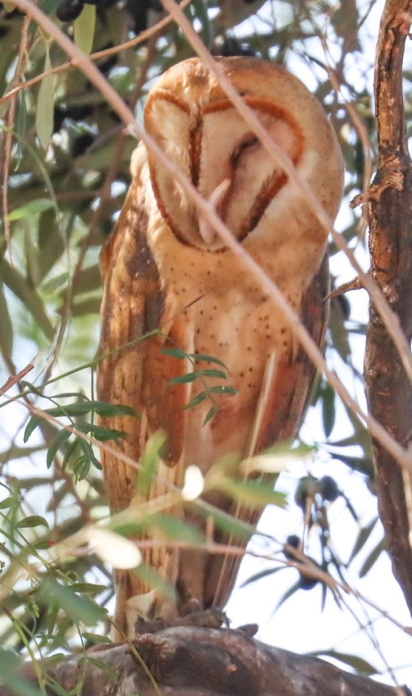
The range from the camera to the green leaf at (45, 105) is 732 millimetres.
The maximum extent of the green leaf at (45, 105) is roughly 58 millimetres.
